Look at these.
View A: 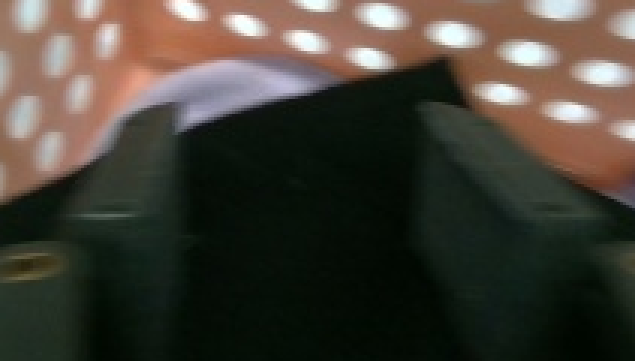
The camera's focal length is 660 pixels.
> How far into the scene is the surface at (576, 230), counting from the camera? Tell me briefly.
The surface at (576, 230) is at a depth of 74 mm.
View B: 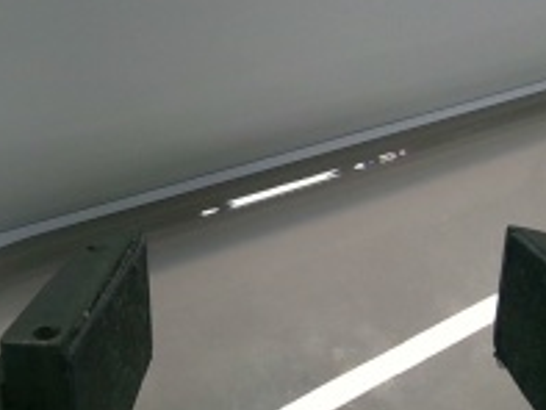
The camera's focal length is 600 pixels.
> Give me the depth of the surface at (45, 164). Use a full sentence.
The distance from the camera to the surface at (45, 164) is 135 mm.
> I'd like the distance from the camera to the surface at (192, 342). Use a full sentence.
From where the picture was taken, the surface at (192, 342) is about 137 mm away.
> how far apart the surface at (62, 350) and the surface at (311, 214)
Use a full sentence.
Going straight from the surface at (62, 350) to the surface at (311, 214) covers 110 mm.
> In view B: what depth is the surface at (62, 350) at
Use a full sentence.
The z-distance from the camera to the surface at (62, 350) is 63 mm.
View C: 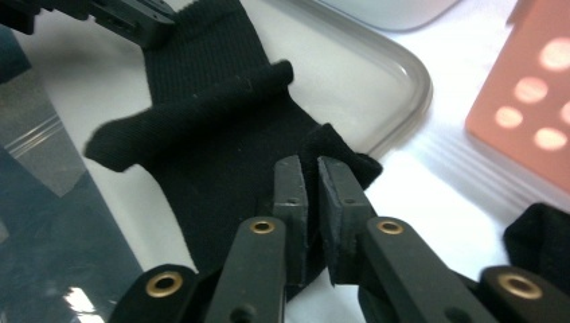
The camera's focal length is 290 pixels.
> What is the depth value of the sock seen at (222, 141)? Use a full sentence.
Looking through the camera, the sock seen at (222, 141) is about 140 mm away.
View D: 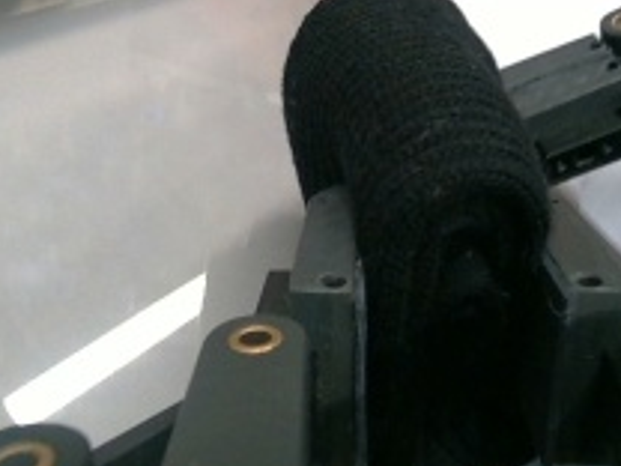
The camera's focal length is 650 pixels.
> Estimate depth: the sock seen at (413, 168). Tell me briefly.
The sock seen at (413, 168) sits 77 mm from the camera.
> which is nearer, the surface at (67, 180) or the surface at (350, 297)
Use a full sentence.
Between the surface at (350, 297) and the surface at (67, 180), the nearer to the camera turns out to be the surface at (350, 297).
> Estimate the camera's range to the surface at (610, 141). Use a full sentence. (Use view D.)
In camera coordinates, the surface at (610, 141) has a depth of 130 mm.
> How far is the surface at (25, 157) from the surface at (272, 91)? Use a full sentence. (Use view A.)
distance from the surface at (25, 157) to the surface at (272, 91) is roughly 58 mm
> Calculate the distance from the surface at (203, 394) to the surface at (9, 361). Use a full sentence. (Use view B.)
Between the surface at (203, 394) and the surface at (9, 361), the distance is 72 mm.
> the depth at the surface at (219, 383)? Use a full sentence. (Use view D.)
The surface at (219, 383) appears at a camera distance of 62 mm.
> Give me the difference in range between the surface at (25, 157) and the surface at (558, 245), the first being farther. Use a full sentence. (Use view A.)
Compared with the surface at (558, 245), the surface at (25, 157) is farther from the lens by 51 mm.
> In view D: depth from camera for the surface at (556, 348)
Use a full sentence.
The camera is separated from the surface at (556, 348) by 70 mm.
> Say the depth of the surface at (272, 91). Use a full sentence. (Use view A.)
The surface at (272, 91) appears at a camera distance of 155 mm.
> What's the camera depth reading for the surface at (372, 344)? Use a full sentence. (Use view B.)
From where the picture was taken, the surface at (372, 344) is about 142 mm away.
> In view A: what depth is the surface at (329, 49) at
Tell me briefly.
The surface at (329, 49) sits 147 mm from the camera.
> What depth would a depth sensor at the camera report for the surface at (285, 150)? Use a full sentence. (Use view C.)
In camera coordinates, the surface at (285, 150) has a depth of 126 mm.
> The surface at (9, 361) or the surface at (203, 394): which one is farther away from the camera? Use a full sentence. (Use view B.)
Of the surface at (9, 361) and the surface at (203, 394), the one farther from the camera is the surface at (203, 394).
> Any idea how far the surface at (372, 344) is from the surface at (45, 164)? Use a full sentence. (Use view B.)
The straight-line distance between the surface at (372, 344) and the surface at (45, 164) is 87 mm.
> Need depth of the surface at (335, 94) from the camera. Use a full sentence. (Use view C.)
The distance from the camera to the surface at (335, 94) is 158 mm.
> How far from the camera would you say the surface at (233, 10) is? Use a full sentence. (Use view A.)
Seen from the camera, the surface at (233, 10) lies at a depth of 146 mm.
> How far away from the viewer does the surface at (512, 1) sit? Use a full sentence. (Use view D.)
From where the picture was taken, the surface at (512, 1) is about 251 mm away.
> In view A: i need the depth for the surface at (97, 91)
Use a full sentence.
The distance between the lens and the surface at (97, 91) is 147 mm.
